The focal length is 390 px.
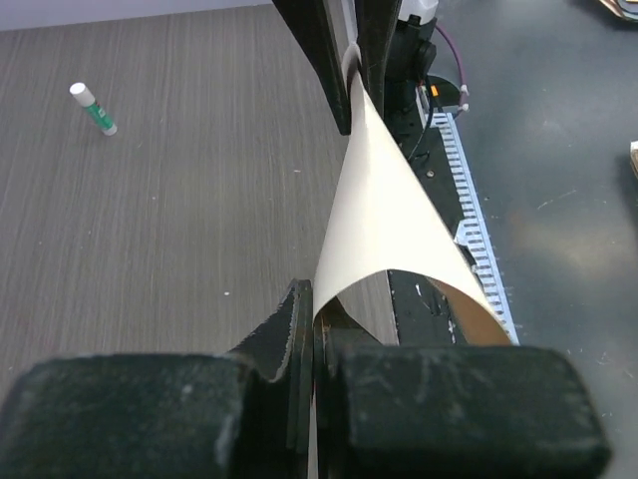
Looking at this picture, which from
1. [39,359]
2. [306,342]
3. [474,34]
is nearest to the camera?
[306,342]

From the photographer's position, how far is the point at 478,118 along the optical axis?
0.547 metres

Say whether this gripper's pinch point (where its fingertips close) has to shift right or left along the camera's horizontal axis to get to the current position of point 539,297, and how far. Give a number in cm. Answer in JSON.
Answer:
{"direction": "right", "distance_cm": 25.1}

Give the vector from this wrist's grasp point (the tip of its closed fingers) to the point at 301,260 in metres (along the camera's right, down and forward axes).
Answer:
(-0.019, 0.005, 0.322)

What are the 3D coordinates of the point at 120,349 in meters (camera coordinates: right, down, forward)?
(-0.225, 0.122, 0.437)

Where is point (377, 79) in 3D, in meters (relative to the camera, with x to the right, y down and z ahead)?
(0.026, -0.072, 0.173)

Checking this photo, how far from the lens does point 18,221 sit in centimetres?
51.4

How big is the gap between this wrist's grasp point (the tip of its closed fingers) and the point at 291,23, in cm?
10.4

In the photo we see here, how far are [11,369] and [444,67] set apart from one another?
2.263 feet

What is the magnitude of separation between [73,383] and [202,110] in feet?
1.978

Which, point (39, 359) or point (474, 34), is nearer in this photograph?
point (39, 359)

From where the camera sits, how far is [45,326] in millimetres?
452

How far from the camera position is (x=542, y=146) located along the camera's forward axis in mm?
522

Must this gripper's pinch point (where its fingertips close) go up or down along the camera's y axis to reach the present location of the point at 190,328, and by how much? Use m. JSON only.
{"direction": "down", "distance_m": 0.081}

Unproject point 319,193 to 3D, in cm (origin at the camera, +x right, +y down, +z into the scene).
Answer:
(-0.1, -6.3, 50.9)

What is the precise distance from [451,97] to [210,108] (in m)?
0.352

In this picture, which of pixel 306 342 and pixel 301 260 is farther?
pixel 301 260

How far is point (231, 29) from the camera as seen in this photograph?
649mm

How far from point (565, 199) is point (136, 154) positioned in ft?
1.892

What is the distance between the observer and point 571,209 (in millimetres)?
481

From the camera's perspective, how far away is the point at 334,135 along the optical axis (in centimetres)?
54.8

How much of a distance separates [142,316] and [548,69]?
2.160 ft

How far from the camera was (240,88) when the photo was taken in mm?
592

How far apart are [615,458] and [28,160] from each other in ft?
2.595

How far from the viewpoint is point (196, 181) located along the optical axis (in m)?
0.526

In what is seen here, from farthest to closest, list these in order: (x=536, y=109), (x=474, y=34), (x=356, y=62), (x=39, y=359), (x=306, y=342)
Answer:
(x=474, y=34) → (x=536, y=109) → (x=39, y=359) → (x=356, y=62) → (x=306, y=342)

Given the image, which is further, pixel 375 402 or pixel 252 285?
pixel 252 285
